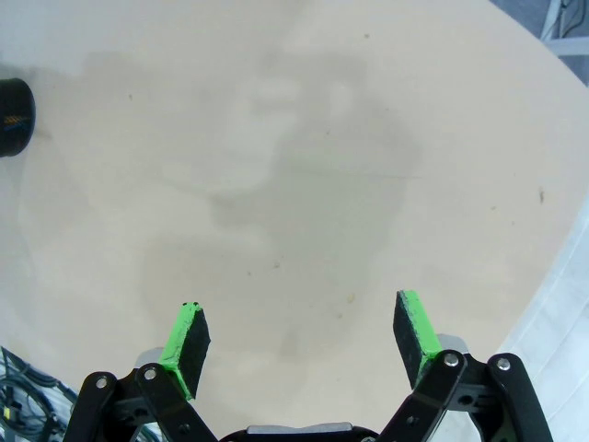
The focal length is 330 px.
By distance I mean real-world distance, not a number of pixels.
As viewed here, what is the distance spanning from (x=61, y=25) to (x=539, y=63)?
0.456 meters

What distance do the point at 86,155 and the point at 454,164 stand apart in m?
0.328

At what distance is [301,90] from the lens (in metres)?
0.246

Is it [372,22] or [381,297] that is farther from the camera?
[381,297]

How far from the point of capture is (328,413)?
37.5 centimetres

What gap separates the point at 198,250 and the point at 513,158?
12.22 inches

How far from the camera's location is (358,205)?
280mm

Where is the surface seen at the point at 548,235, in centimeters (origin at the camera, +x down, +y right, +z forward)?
(0.8, 28.4, 29.9)

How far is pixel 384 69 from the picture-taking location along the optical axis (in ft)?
0.792

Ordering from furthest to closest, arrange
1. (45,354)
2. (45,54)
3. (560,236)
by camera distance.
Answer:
(45,354) → (560,236) → (45,54)

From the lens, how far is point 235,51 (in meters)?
0.233

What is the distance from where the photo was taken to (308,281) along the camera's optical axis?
0.303 meters

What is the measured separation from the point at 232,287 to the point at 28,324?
0.290 metres

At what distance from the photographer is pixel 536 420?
66mm

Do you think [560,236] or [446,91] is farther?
[560,236]

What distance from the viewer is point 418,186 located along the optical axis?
0.276 m

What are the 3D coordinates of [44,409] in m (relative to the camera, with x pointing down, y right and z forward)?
(0.427, -0.590, 0.537)

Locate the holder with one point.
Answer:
[13,103]
